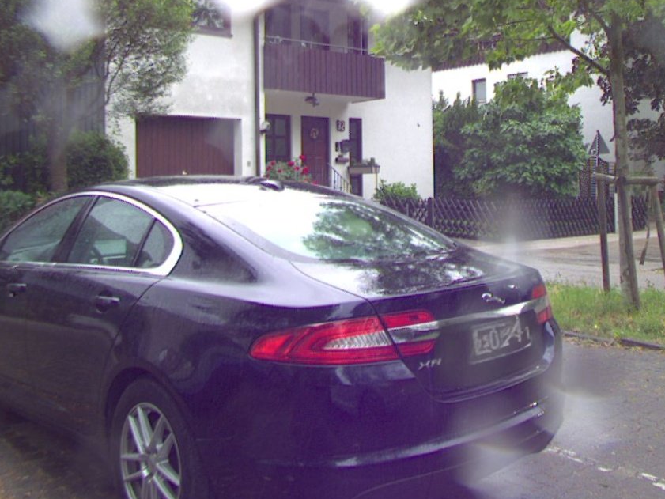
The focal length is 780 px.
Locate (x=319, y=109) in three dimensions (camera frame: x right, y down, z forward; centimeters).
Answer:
(-35, -347, 1991)

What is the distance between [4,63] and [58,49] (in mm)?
804

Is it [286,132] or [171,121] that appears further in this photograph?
[286,132]

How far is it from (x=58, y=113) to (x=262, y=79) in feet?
19.6

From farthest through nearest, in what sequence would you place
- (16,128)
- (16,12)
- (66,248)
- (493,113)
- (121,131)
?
(493,113) > (121,131) > (16,128) > (16,12) > (66,248)

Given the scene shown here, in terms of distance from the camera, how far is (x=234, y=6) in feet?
54.8

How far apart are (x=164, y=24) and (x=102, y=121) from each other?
2.01 m

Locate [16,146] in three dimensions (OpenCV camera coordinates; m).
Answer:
(-5.64, -1.77, 14.00)

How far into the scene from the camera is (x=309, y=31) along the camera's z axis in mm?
19813

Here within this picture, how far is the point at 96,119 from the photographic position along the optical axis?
13.2m

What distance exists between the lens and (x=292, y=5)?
1924 centimetres

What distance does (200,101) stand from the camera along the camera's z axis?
1631 centimetres

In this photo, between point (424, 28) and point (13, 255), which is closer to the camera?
point (13, 255)

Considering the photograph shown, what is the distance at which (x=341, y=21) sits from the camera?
66.4 ft

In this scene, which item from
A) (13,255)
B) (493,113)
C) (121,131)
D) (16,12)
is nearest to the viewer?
(13,255)

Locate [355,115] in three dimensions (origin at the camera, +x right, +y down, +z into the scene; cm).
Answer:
(62, -347, 2076)

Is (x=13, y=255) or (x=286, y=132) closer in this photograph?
(x=13, y=255)

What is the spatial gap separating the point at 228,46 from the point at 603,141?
577 inches

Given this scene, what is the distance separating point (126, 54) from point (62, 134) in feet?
5.22

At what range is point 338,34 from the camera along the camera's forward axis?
2020 cm

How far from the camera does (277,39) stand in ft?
63.1

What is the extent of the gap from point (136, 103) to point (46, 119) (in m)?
1.41

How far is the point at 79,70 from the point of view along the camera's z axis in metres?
12.4
